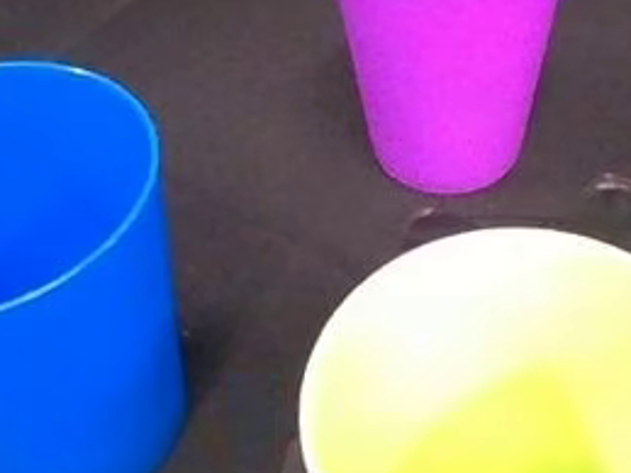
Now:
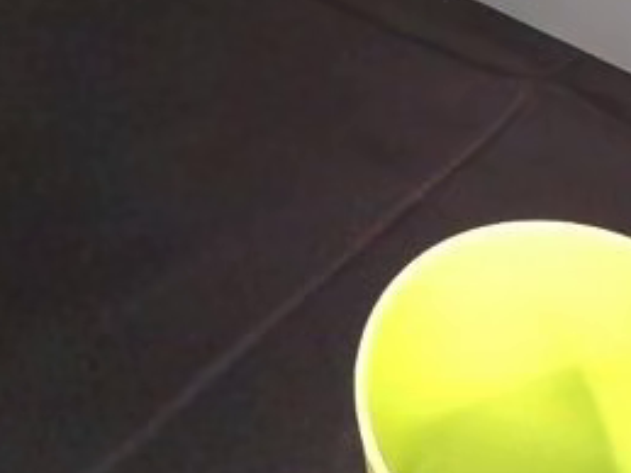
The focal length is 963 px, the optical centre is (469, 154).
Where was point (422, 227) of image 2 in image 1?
out of view
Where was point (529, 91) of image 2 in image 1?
out of view
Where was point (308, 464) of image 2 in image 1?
out of view
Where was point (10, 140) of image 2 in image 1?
out of view
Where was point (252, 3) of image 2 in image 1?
out of view
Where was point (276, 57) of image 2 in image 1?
out of view
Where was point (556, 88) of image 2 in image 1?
out of view
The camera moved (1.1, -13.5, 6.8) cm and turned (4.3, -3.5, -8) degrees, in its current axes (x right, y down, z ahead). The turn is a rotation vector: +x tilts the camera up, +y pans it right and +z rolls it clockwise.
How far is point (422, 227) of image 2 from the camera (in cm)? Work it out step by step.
Same point in image 1: out of view, so can't triangulate
Depth by eye ≈ 36.7 cm
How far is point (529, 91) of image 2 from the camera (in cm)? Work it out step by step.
Same point in image 1: out of view, so can't triangulate
Depth by eye ≈ 43.7 cm
